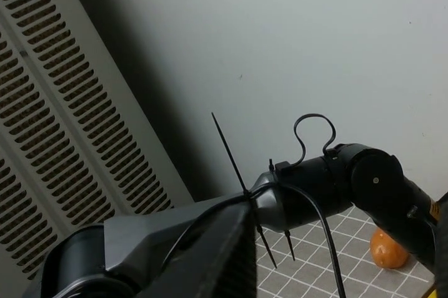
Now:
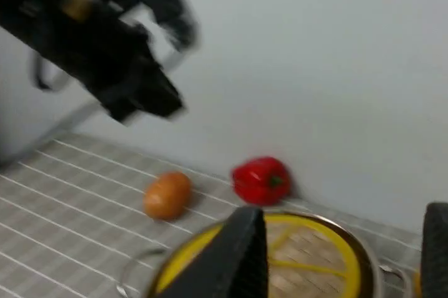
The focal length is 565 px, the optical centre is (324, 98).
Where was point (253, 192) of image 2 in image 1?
out of view
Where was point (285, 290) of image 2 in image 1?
out of view
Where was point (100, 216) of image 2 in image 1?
[335, 270]
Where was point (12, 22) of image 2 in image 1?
moved
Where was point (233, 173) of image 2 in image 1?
out of view
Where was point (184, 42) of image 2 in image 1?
moved
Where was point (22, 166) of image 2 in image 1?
hidden
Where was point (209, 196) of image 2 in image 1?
hidden
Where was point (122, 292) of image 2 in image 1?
out of view
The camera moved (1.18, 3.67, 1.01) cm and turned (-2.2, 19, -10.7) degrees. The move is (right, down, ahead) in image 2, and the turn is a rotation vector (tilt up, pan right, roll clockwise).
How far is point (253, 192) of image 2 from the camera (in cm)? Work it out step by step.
Same point in image 1: out of view, so can't triangulate
Depth ≈ 88.4 cm
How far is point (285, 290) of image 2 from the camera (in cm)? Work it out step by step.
Same point in image 1: out of view, so can't triangulate
Depth ≈ 62.3 cm
